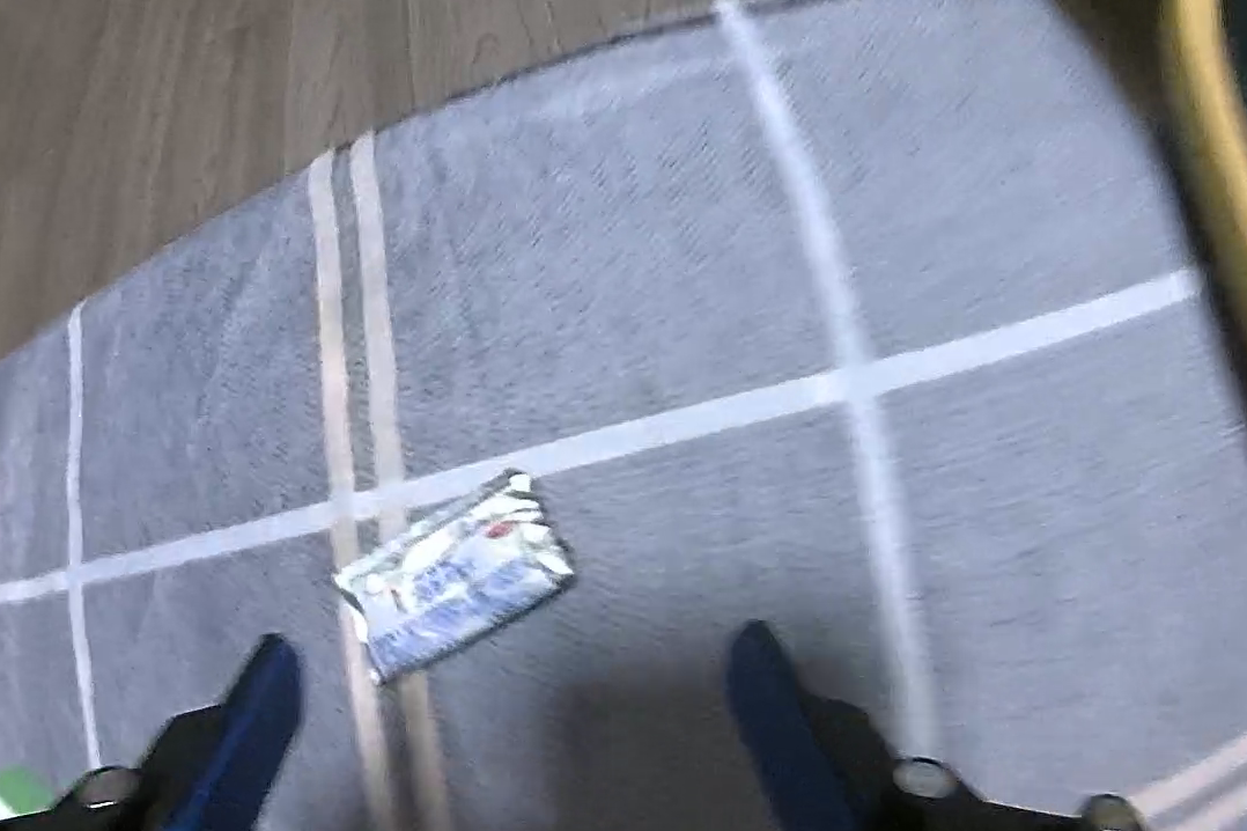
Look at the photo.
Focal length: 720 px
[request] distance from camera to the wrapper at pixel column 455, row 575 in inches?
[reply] Maybe 6.4 in.
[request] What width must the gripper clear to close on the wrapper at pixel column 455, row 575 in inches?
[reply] My estimate is 1.4 in.
